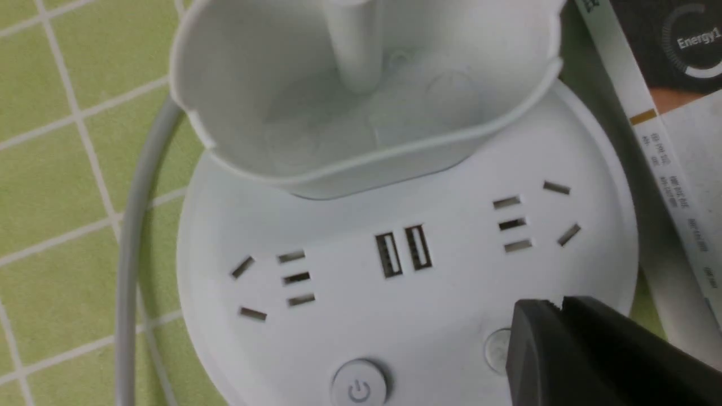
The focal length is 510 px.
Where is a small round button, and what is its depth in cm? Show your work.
Location: (496, 351)
Endpoints: (493, 370), (498, 329)
Apparent size = sqrt((498 - 493)^2 + (370 - 329)^2) = 41 px
True size ≈ 1.2 cm
Distance = focal length * true size / apparent size = 510 * 1.2 / 41 = 14.9 cm
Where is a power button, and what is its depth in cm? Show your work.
Location: (360, 388)
Endpoints: (331, 382), (385, 382)
Apparent size = 385 - 331 = 54 px
True size ≈ 1.5 cm
Distance = focal length * true size / apparent size = 510 * 1.5 / 54 = 14.2 cm
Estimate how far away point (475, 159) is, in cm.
14.9
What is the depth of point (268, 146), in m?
0.151
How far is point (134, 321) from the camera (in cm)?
17.1
